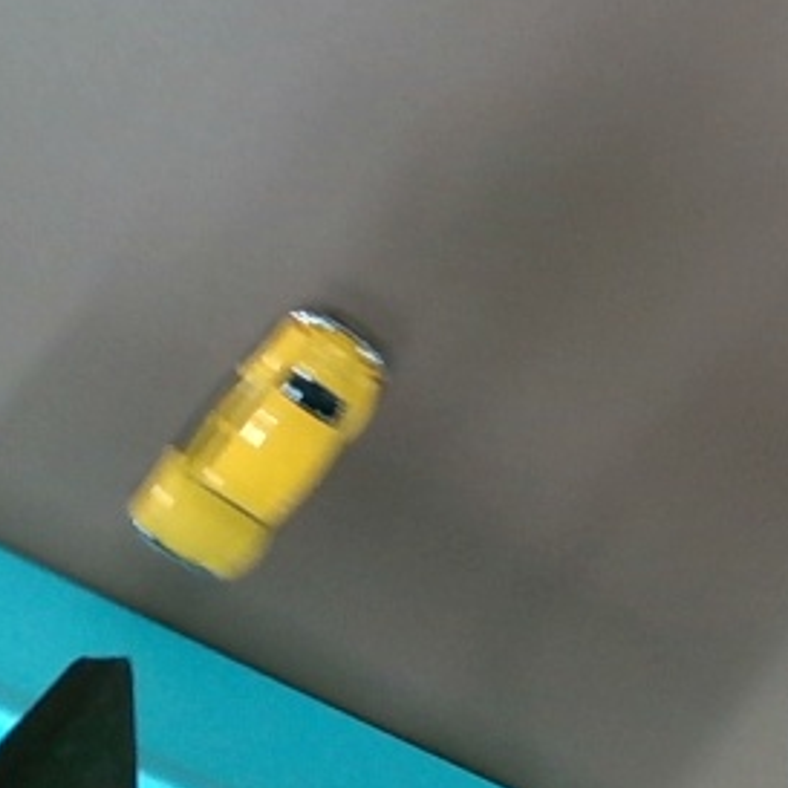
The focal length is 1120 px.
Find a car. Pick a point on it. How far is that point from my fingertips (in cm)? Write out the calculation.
Where the fingertips would meet: pixel (469, 683), depth ≈ 16.4 cm
Car: pixel (261, 445), depth ≈ 37.8 cm
Forward = object depth - fingertip depth = 37.8 - 16.4 = 21.4 cm
Right of the fingertips ≈ -8.4 cm
Down from the fingertips ≈ 0.0 cm
Total distance = √(forward² + right² + down²) = √(21.4² + (-8.4)² + 0.0²) = 23.0 cm
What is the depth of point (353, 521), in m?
0.436
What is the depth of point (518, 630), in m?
0.463
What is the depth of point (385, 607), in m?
0.448
